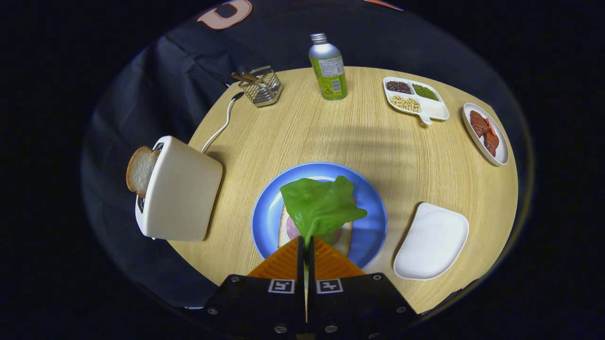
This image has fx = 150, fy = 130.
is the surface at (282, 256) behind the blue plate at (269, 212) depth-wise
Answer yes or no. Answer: No.
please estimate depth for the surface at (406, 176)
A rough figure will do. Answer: 22 cm.
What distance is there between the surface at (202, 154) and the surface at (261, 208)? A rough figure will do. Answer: 19 cm.
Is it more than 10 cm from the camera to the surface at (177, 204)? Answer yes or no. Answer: Yes.
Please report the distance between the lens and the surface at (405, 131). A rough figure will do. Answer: 25 cm.
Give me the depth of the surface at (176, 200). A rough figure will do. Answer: 20 cm.
